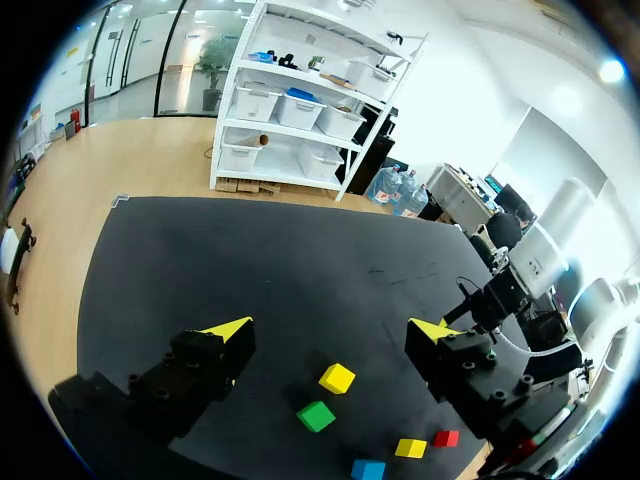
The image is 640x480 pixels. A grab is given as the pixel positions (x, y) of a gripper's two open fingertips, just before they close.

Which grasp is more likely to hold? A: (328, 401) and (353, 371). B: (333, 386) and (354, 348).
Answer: A

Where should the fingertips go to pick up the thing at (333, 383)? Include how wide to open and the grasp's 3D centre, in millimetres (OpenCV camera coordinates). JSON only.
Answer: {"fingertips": [[317, 368], [349, 389]], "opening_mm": 53, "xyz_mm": [5, 178, 235]}

